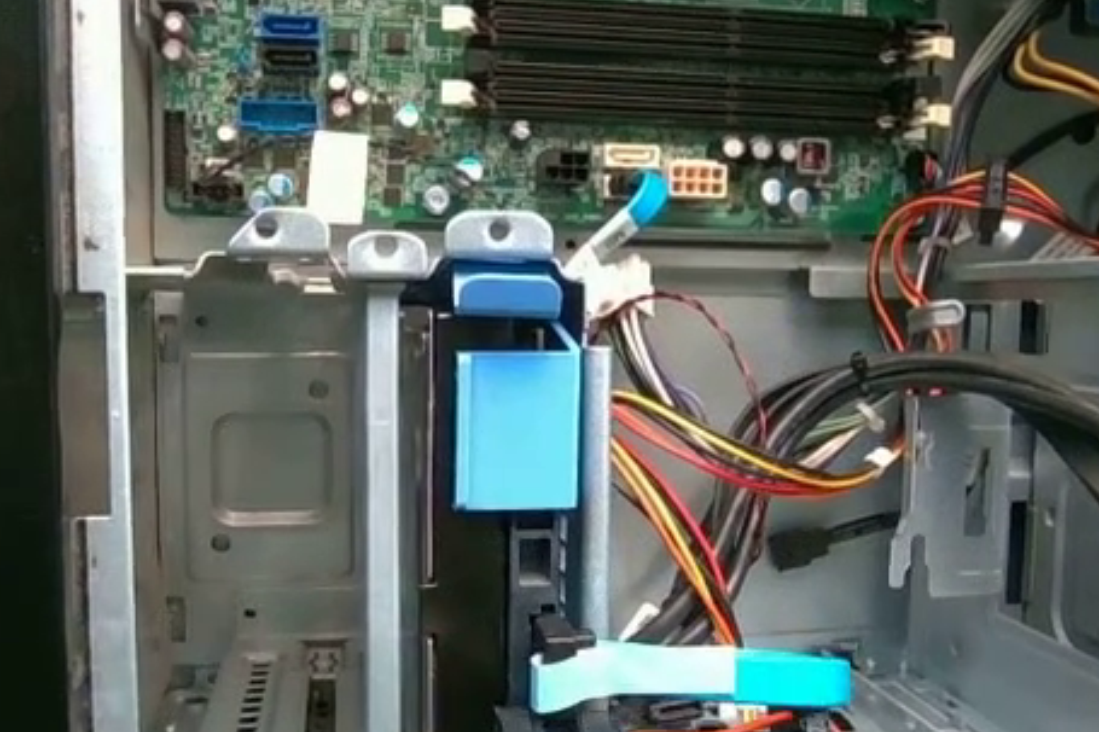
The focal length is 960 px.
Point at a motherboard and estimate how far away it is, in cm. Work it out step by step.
Pixel: (440, 3)
Edges: (153, 16), (931, 16)
Size in pixels = 931 - 153 = 778 px
Actual size ≈ 24.2 cm
Distance = focal length * actual size / size in pixels = 960 * 24.2 / 778 = 29.9 cm
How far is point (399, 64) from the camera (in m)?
0.28
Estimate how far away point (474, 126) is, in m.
0.29
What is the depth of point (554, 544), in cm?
16.3
